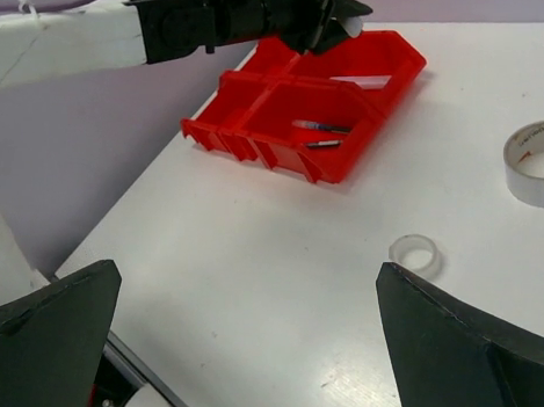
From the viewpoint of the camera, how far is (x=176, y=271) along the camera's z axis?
0.67 m

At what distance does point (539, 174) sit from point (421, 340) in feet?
1.59

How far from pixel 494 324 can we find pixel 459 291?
0.41 meters

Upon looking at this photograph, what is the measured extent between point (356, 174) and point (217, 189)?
23.6cm

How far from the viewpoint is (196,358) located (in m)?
0.56

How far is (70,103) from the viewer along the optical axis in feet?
2.61

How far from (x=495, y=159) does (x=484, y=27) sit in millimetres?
270

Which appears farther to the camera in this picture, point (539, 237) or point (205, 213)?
point (205, 213)

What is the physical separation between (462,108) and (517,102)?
6.6 centimetres

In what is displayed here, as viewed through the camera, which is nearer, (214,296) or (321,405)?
(321,405)

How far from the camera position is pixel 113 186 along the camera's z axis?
2.910 feet

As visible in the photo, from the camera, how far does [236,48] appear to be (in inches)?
40.03

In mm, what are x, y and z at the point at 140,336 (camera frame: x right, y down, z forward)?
(-182, 185, 622)

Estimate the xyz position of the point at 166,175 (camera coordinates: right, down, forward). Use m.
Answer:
(-0.194, -0.051, 0.835)

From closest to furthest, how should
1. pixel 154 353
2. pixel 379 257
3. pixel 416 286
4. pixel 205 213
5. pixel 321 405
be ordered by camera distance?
1. pixel 416 286
2. pixel 321 405
3. pixel 379 257
4. pixel 154 353
5. pixel 205 213

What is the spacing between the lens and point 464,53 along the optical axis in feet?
2.24

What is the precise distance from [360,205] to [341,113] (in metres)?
0.15

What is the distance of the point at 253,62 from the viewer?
87.7 cm

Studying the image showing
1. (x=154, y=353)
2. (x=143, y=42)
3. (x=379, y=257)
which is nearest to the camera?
(x=143, y=42)

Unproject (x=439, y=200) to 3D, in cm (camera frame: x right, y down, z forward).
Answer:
(19.9, -0.4, 54.6)

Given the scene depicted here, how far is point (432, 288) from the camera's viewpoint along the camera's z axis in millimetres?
116

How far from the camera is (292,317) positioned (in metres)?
0.54

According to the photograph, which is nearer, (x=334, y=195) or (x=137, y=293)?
(x=334, y=195)
